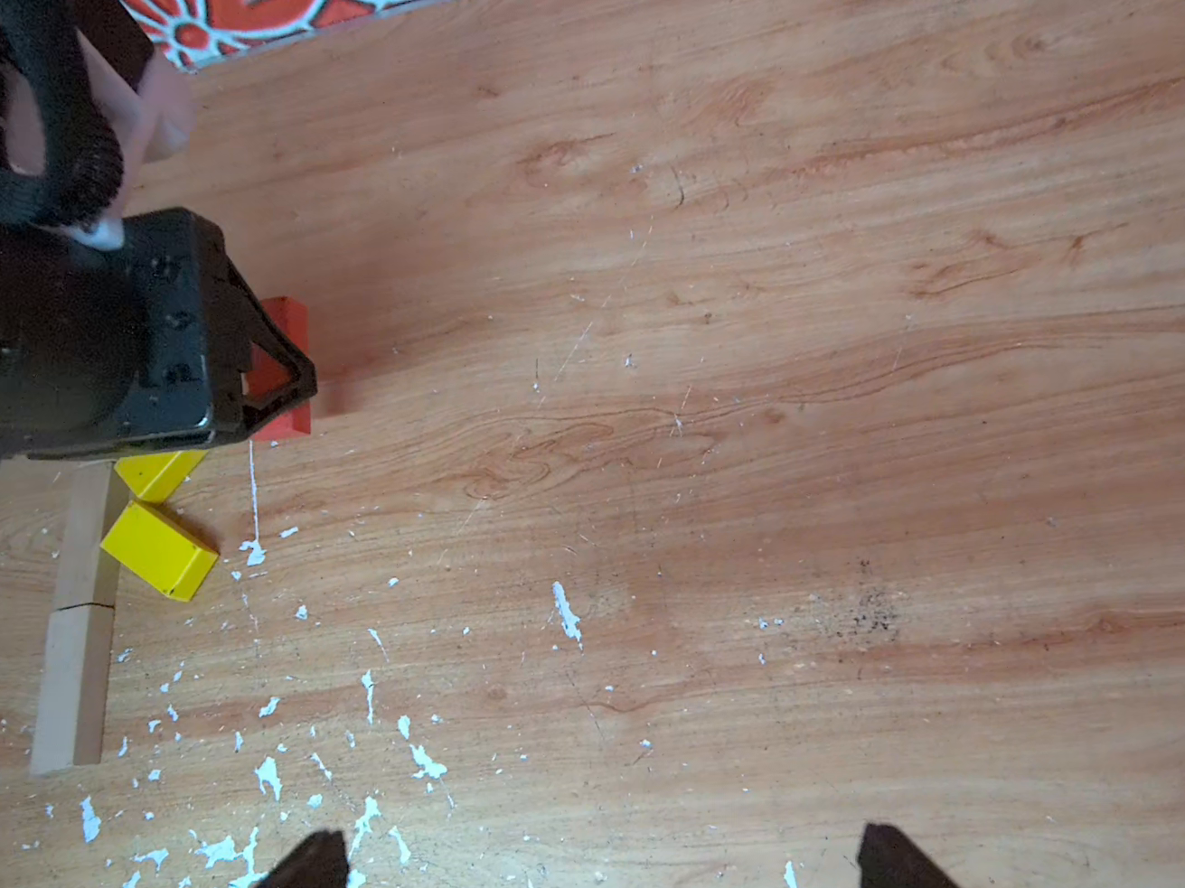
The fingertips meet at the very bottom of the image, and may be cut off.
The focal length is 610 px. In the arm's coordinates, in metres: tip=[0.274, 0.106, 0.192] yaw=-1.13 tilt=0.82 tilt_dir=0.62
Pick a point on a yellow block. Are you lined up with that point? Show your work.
Yellow block: pixel (145, 542)
Spot straight below the gripper: (686, 790)
Offset right in the image ≈ -0.283 m
Offset up in the image ≈ 0.112 m
Image right, in the arm's axes = (cos(yaw), sin(yaw)) = (cos(-1.13), sin(-1.13)) = (0.427, -0.904)
Image up, in the arm's axes = (-sin(yaw), cos(yaw)) = (0.904, 0.427)
Move = offset right × image right + offset up × image up = -0.283 × (0.427, -0.904) + 0.112 × (0.904, 0.427) = (-0.020, 0.304) m
Target = tip + move = (0.274, 0.106) + (-0.020, 0.304) = (0.254, 0.410) m
Length of the move = √((-0.020)² + 0.304²) = 0.305 m
Lined up (within 0.02 m)? 0.305 ≥ 0.02, so no
